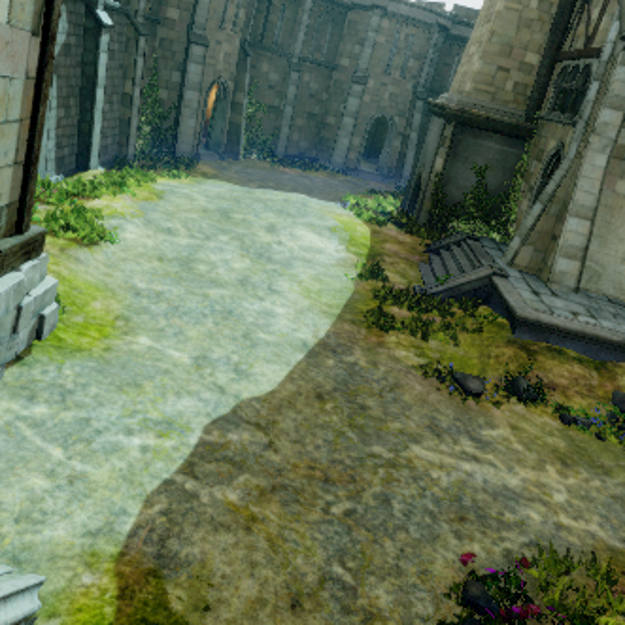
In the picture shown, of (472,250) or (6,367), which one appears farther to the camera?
(472,250)

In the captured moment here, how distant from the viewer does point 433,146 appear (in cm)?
2281

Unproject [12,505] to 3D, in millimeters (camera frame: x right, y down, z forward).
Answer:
(-3266, 2016, 6889)

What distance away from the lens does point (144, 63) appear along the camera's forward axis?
78.4 ft

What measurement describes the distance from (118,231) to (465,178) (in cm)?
1285

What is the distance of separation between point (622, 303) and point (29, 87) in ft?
51.3

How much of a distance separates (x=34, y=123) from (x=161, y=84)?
1931 centimetres

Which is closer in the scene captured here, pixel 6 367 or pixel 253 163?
pixel 6 367

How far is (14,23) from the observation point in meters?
6.85

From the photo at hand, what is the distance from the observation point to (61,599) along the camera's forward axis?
6096 mm

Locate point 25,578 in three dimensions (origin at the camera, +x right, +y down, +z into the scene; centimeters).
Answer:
(-263, 236, 591)

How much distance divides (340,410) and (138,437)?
3.42 metres

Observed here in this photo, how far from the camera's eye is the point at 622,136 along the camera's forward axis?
52.6 ft

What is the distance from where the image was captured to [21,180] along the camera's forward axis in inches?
326

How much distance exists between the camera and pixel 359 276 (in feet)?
55.6

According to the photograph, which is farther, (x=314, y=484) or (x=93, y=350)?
(x=93, y=350)

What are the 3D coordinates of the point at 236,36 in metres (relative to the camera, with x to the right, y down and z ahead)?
(-3.73, -13.52, 27.65)

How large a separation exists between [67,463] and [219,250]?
916cm

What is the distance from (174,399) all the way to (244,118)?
23.2 m

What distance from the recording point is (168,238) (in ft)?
50.9

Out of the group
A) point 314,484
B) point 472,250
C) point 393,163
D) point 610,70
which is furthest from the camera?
point 393,163

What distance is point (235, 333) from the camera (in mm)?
11989

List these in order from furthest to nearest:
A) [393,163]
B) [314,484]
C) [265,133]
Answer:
[393,163] > [265,133] > [314,484]
